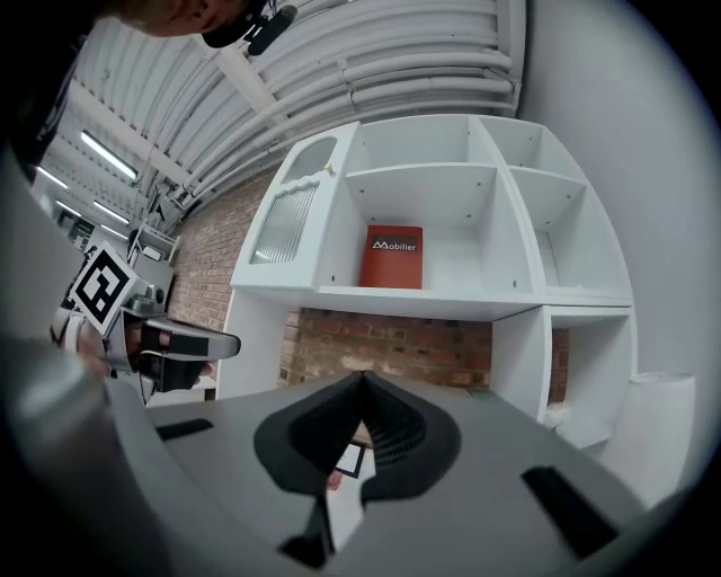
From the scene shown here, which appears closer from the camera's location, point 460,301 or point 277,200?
point 460,301

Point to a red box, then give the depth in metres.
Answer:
[393, 256], 0.484 metres

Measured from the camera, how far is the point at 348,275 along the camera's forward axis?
457 millimetres

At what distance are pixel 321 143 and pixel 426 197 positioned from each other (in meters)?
0.448

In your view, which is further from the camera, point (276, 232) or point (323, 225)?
point (276, 232)

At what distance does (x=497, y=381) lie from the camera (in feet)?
1.054

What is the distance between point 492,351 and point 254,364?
71.4cm

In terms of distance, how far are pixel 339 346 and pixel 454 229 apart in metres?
0.580

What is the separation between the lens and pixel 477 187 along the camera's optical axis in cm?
36.4

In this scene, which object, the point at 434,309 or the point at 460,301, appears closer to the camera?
the point at 460,301

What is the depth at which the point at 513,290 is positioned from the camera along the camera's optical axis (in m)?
0.277

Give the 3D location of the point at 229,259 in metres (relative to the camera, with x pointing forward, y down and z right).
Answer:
(1.046, -0.214, -0.989)

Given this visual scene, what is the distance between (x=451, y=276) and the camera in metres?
0.491

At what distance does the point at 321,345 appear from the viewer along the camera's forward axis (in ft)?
2.062

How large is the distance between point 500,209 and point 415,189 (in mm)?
225

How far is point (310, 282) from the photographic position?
12.49 inches

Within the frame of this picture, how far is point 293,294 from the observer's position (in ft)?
1.311

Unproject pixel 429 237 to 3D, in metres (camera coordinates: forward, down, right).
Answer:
(0.545, -0.176, 0.220)
